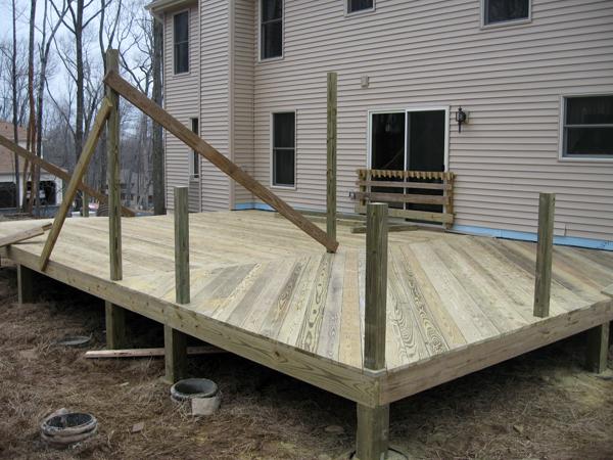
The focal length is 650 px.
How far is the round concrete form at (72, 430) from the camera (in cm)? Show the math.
Edges: (39, 431), (97, 424)
Real span ~ 35.6 cm
Apparent span = sqrt((97 - 39)**2 + (431 - 424)**2) = 58 px
Distance from the camera = focal length * real span / apparent span = 650 * 35.6 / 58 = 399.0 cm
